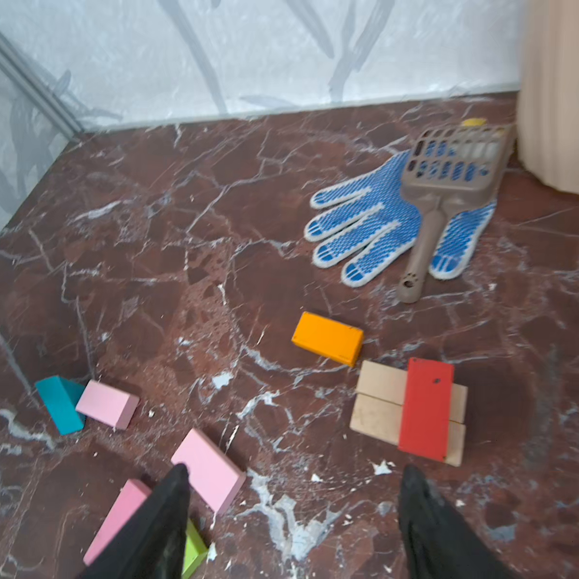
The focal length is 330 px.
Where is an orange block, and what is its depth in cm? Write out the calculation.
Location: (325, 336)
Edges: (296, 327), (360, 349)
Apparent size = √((360 − 296)² + (349 − 327)²) = 68 px
True size ≈ 5.9 cm
Depth = focal length × true size / apparent size = 330 × 5.9 / 68 = 28.6 cm
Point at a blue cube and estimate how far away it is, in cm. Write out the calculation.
Location: (59, 391)
Edges: (54, 376), (81, 429)
Apparent size = √((81 − 54)² + (429 − 376)²) = 59 px
True size ≈ 5.7 cm
Depth = focal length × true size / apparent size = 330 × 5.7 / 59 = 31.9 cm
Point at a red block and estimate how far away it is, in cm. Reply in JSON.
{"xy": [425, 408], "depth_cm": 22.4}
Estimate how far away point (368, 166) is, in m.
0.38
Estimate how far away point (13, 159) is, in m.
0.65
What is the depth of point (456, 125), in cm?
34.5
